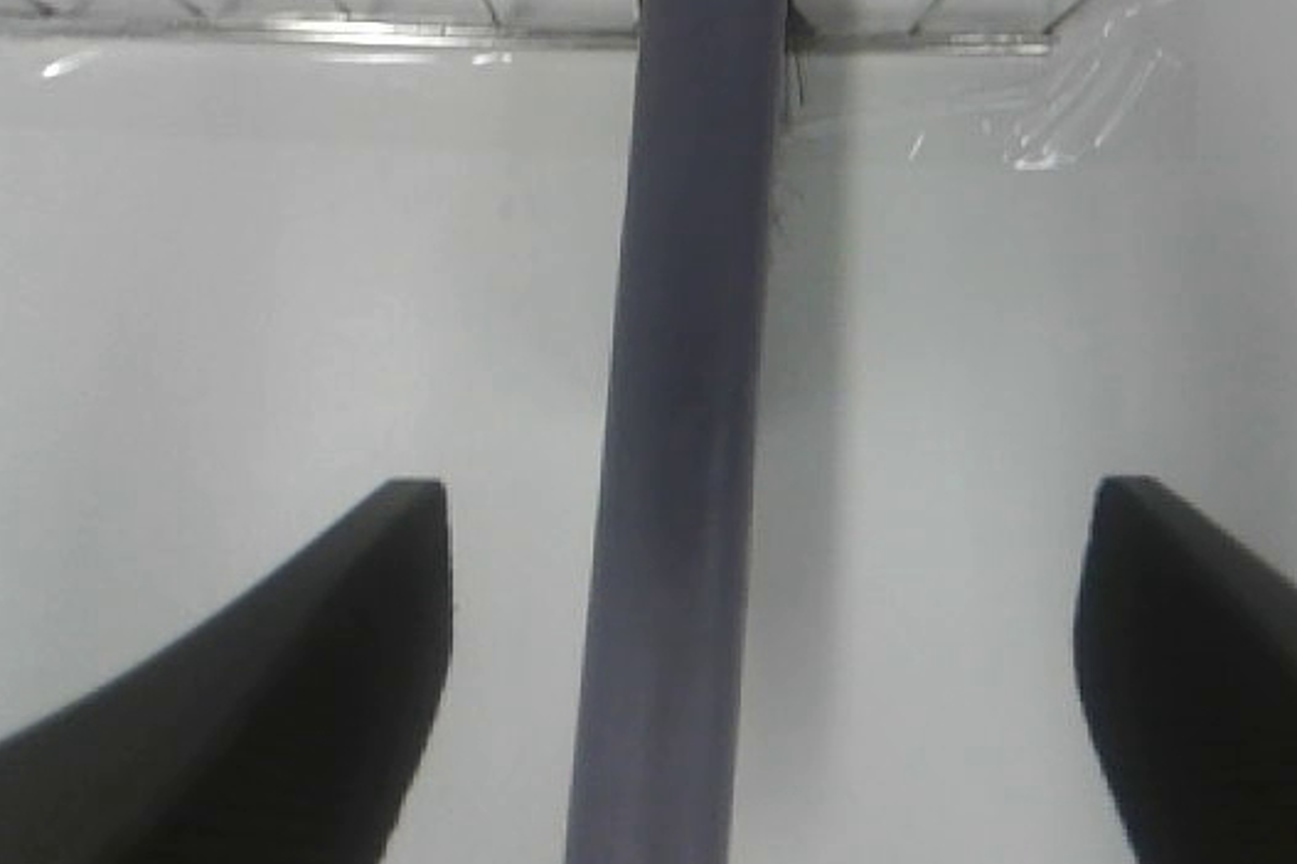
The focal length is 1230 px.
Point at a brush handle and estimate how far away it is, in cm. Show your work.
Position in the image: (707, 195)
Opposite edges: (620, 287), (764, 299)
Size in the image = √((764 − 620)² + (299 − 287)²) = 144 px
Physical size ≈ 2.9 cm
Depth = focal length × physical size / size in the image = 1230 × 2.9 / 144 = 24.8 cm
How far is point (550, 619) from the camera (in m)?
0.324
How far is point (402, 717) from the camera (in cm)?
10.4
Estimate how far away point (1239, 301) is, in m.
0.341
